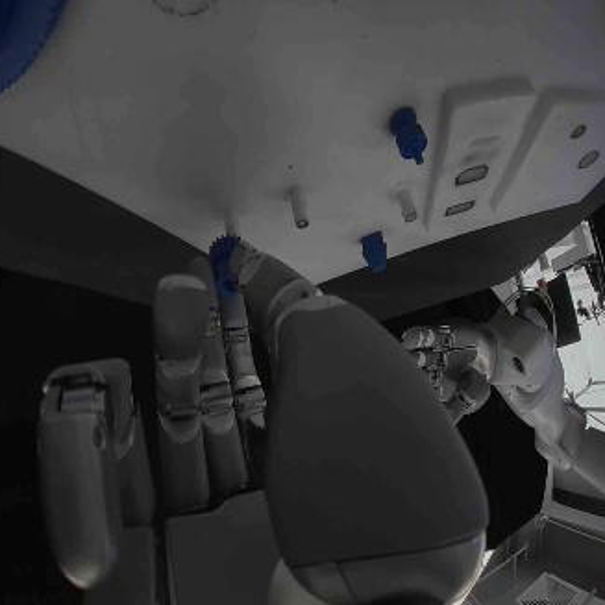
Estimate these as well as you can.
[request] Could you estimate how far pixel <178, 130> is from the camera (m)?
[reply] 0.08 m.
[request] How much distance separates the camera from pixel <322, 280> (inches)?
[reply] 11 in.
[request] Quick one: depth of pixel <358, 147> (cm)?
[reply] 12 cm.
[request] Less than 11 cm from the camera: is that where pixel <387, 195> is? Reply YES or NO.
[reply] NO.
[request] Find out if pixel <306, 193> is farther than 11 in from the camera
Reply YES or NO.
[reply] NO.
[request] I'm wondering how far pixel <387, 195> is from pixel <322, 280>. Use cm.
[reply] 12 cm.
